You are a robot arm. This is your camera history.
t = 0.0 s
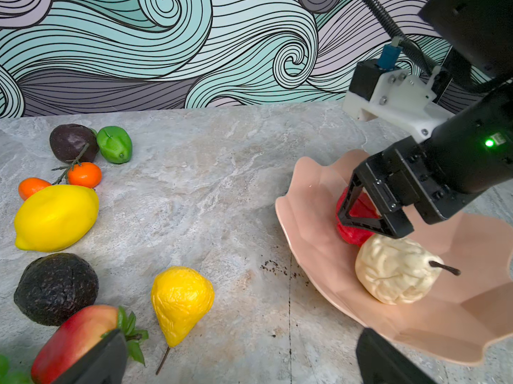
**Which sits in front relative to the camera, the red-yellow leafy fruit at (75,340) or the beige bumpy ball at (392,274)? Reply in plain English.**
Of the two, the red-yellow leafy fruit at (75,340) and the beige bumpy ball at (392,274), the one nearest the camera is the red-yellow leafy fruit.

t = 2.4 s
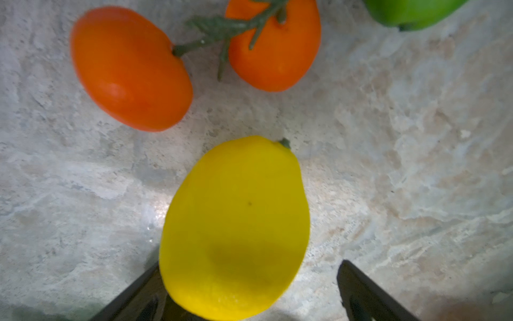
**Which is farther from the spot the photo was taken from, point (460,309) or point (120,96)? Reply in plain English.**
Of point (460,309) and point (120,96), the one sitting further away is point (460,309).

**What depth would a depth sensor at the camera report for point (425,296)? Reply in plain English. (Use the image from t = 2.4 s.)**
The camera depth at point (425,296) is 17.0 cm.

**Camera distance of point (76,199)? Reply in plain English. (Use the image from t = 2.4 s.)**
The range from the camera to point (76,199) is 11.2 cm.

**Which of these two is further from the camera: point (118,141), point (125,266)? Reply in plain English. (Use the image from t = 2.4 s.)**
Given point (118,141) and point (125,266), the farther one from the lens is point (125,266).

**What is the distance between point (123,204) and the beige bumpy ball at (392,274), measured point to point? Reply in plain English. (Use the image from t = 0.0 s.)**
The distance separating point (123,204) and the beige bumpy ball at (392,274) is roughly 33.3 cm.

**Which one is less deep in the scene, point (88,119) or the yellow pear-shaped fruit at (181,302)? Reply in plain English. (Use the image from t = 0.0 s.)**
Weighing point (88,119) against the yellow pear-shaped fruit at (181,302) for camera distance, the nearer is the yellow pear-shaped fruit at (181,302).

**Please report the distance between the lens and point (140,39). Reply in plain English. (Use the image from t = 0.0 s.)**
The camera depth at point (140,39) is 48.1 cm.

